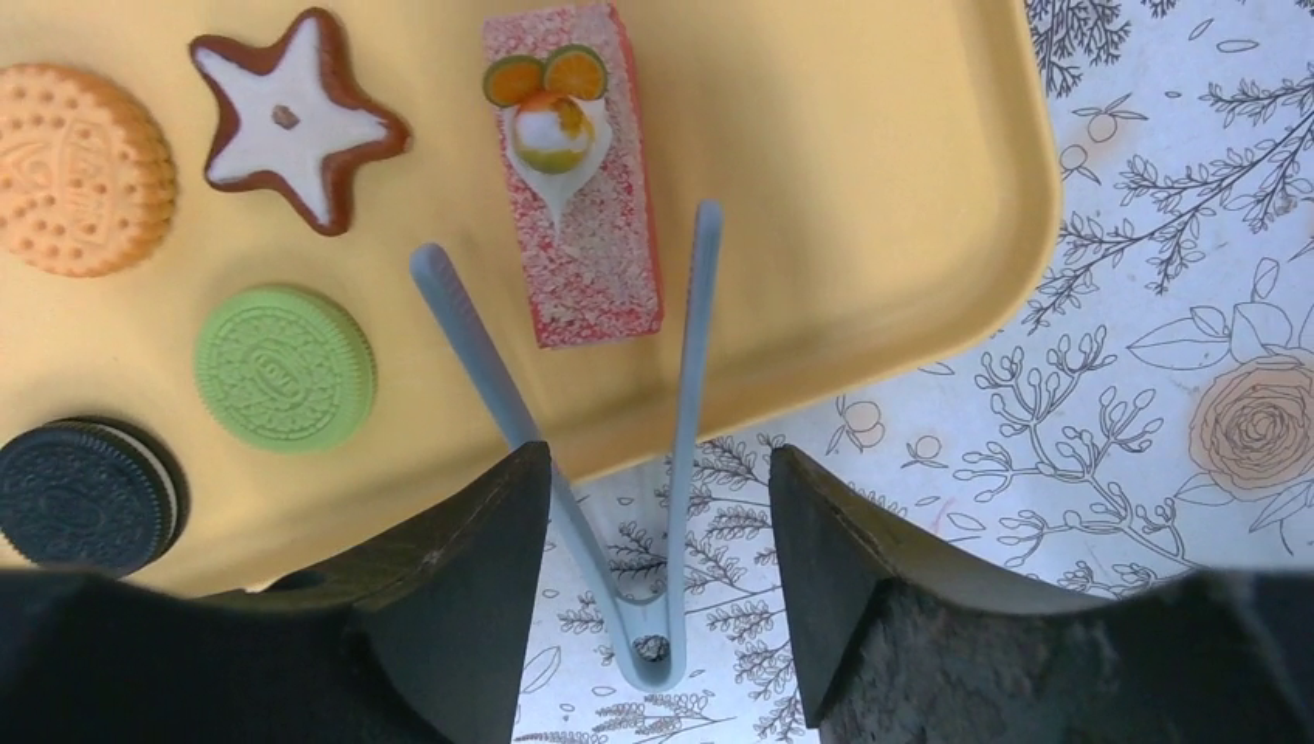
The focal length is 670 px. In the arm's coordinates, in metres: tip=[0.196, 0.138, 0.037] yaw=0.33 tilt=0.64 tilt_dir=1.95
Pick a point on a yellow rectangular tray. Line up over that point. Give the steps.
Yellow rectangular tray: pixel (846, 115)
Going straight down, the gripper lands at: (664, 427)
Error right in the image ~ 0.044 m
Error up in the image ~ 0.076 m
Image right, in the arm's axes = (cos(yaw), sin(yaw)) = (cos(0.33), sin(0.33)) = (0.946, 0.324)
Image up, in the arm's axes = (-sin(yaw), cos(yaw)) = (-0.324, 0.946)
Move = error right * image right + error up * image up = 0.044 * (0.946, 0.324) + 0.076 * (-0.324, 0.946) = (0.017, 0.086) m
Goal = tip + move = (0.196, 0.138) + (0.017, 0.086) = (0.213, 0.224) m
Distance to move = sqrt(0.017**2 + 0.086**2) = 0.088 m
Already lined up (within 0.02 m)? 0.088 >= 0.02, so no
